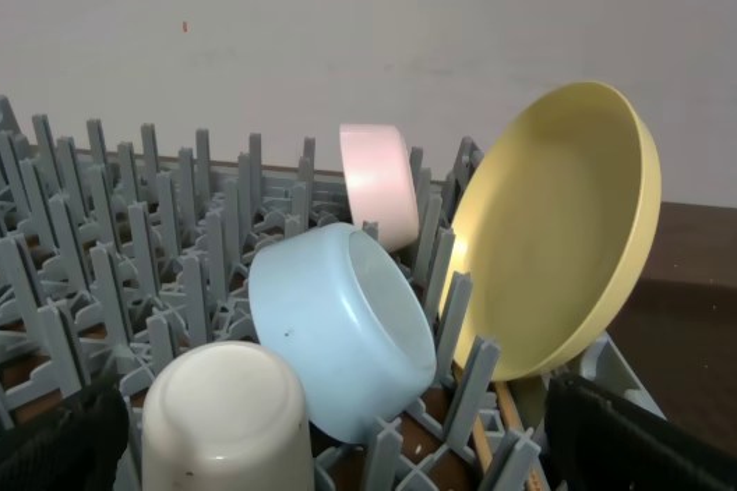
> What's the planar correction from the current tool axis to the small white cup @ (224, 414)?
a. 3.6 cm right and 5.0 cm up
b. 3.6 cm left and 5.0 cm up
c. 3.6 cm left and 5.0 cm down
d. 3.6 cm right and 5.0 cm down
c
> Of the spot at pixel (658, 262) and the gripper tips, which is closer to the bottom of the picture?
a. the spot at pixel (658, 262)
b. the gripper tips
b
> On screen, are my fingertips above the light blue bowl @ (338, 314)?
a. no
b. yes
a
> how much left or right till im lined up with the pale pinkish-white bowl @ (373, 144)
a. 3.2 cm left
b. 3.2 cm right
b
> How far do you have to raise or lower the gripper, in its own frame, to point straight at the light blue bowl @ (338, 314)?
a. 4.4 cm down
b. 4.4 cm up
a
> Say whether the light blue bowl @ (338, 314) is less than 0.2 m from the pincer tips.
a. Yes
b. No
a
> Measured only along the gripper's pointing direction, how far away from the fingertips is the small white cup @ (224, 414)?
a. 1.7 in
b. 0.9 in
a
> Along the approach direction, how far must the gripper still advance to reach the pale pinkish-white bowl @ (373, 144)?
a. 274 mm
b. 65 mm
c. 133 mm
a
